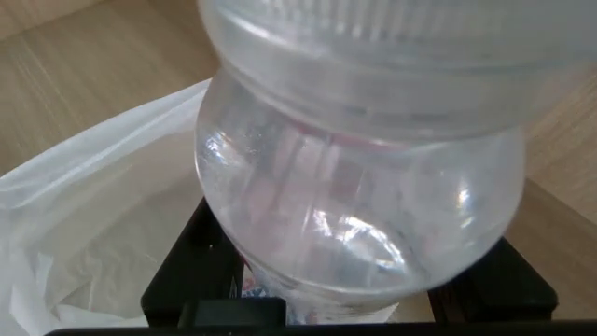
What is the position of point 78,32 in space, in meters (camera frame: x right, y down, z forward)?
(-0.346, -0.213, 0.475)

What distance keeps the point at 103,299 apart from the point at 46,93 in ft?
0.999

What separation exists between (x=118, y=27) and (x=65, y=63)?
10.0 centimetres

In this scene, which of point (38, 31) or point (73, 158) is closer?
point (73, 158)

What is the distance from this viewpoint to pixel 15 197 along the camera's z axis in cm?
23.0

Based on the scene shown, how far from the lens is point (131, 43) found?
464mm

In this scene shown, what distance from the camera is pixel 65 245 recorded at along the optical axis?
0.300m

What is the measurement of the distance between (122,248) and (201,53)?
295 millimetres

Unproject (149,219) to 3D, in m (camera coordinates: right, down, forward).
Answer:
(-0.158, 0.056, 0.322)

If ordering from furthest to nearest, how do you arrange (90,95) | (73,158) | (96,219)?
(90,95)
(96,219)
(73,158)

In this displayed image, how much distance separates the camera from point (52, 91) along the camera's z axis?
1.352ft

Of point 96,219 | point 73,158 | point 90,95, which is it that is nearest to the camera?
point 73,158

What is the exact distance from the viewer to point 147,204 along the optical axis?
12.97 inches

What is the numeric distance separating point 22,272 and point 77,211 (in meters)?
0.066

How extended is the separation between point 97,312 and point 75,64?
0.355 m

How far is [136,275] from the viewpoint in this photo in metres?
0.293

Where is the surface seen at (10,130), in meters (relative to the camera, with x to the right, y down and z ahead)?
(-0.360, -0.046, 0.378)

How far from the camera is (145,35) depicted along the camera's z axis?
473mm

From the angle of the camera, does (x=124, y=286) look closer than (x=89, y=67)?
Yes

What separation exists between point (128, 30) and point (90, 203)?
0.306 metres

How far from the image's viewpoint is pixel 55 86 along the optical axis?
16.41 inches

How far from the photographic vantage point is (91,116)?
0.392 metres

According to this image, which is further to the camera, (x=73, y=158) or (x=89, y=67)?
(x=89, y=67)
